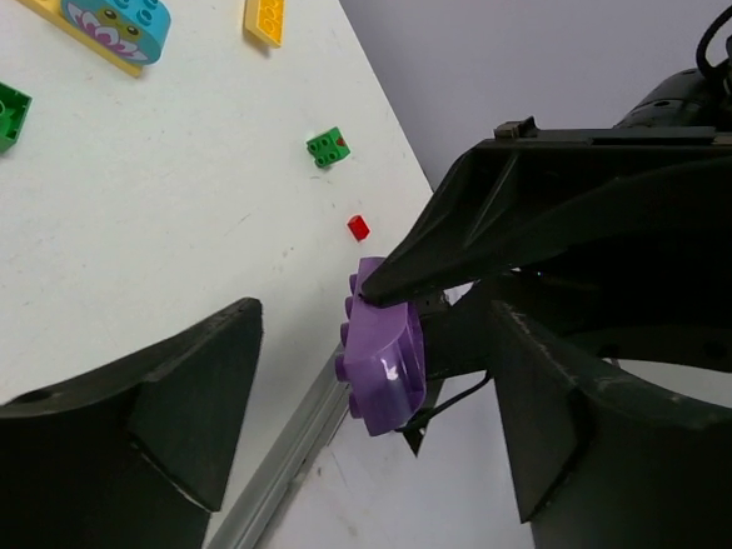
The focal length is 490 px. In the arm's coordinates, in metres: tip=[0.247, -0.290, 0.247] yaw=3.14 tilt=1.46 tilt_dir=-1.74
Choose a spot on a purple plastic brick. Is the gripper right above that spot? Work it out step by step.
Purple plastic brick: at (382, 362)
Going straight down, the gripper lands at: (30, 395)
Error right in the image ≈ 0.005 m
Error up in the image ≈ -0.015 m, after correcting for the viewing angle (in raw pixels, the point is above the landing spot)
Image right, in the arm's axes = (cos(yaw), sin(yaw)) = (cos(3.14), sin(3.14)) = (-1.000, 0.002)
Image up, in the arm's axes = (-sin(yaw), cos(yaw)) = (-0.002, -1.000)
Move = error right × image right + error up × image up = 0.005 × (-1.000, 0.002) + (-0.015) × (-0.002, -1.000) = (-0.005, 0.015) m
Target = tip + move = (0.247, -0.290) + (-0.005, 0.015) = (0.242, -0.275) m
Length of the move = √((-0.005)² + 0.015²) = 0.016 m
Lined up (within 0.02 m)? 0.016 < 0.02, so yes
